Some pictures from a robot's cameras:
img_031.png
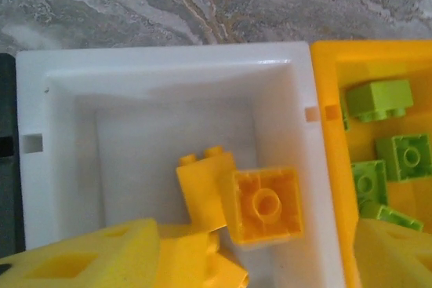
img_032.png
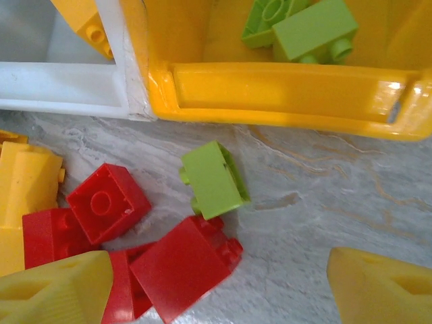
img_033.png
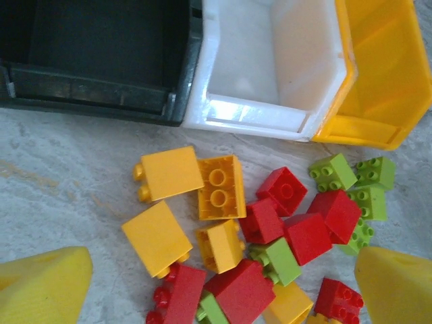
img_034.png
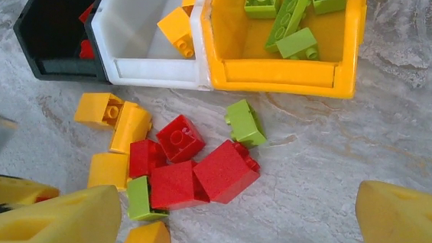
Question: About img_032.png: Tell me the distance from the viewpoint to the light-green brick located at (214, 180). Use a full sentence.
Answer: The distance between the lens and the light-green brick located at (214, 180) is 118 mm.

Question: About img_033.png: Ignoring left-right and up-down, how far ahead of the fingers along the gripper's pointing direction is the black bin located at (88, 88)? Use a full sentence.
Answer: The axial distance from the jaws to the black bin located at (88, 88) is 102 mm.

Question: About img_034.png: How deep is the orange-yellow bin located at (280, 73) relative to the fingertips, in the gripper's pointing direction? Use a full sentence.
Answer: The along-axis distance from the fingertips to the orange-yellow bin located at (280, 73) works out to 154 mm.

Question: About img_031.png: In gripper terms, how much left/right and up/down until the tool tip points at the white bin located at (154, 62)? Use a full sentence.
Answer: The horizontal and vertical correction to target the white bin located at (154, 62) is 42 mm to the left and 39 mm up.

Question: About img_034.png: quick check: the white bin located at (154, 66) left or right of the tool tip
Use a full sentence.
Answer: In the photo, the white bin located at (154, 66) is found to the left of the gripper.

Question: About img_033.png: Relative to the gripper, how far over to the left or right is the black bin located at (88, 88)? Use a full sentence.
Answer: Compared with the fingertips, the black bin located at (88, 88) sits off to the side by 86 mm to the left.

